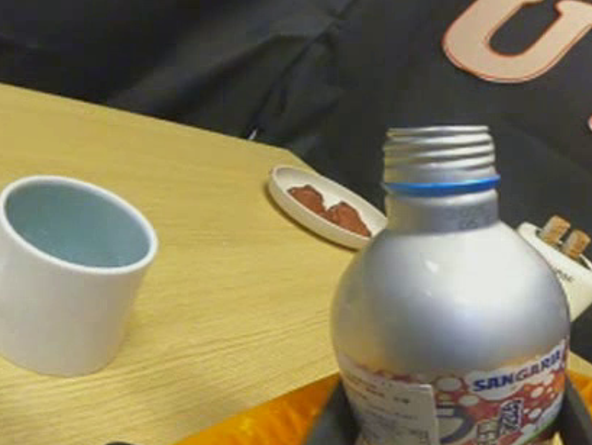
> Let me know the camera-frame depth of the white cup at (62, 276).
Around 17.7 centimeters.
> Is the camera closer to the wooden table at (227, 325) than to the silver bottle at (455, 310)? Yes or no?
No.
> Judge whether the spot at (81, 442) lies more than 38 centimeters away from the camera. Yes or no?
No.
